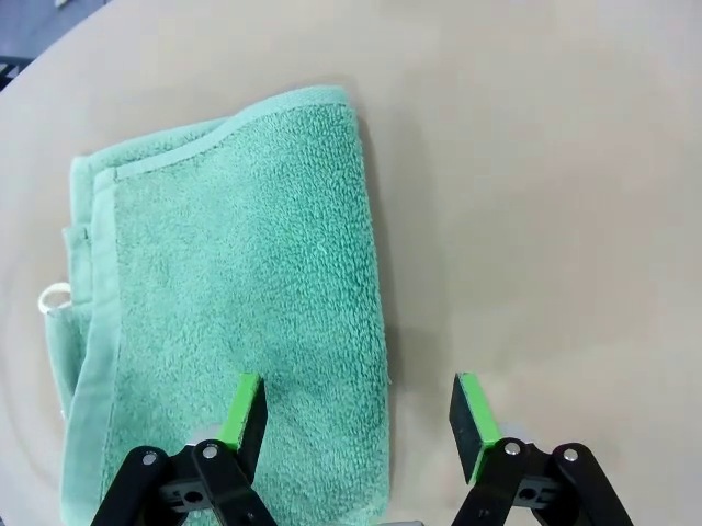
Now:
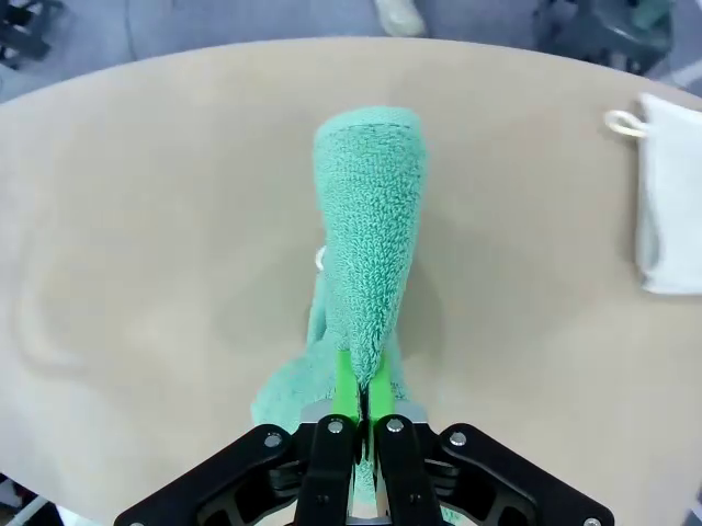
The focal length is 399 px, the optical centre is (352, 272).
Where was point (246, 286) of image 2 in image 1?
hidden
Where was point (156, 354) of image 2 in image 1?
hidden
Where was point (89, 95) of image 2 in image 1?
[34, 84]
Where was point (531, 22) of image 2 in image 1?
out of view
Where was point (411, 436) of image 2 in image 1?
on the gripper
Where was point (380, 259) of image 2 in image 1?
moved
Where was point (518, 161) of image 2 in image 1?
out of view
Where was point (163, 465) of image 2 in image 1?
out of view
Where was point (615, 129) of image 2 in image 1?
out of view
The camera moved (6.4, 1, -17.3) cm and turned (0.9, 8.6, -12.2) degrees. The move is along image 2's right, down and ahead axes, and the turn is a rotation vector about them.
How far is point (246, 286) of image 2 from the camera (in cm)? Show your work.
Same point in image 1: hidden, so can't triangulate
Estimated depth ≈ 34.4 cm
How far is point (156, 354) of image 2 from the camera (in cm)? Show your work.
Same point in image 1: hidden, so can't triangulate
Estimated depth ≈ 36.3 cm
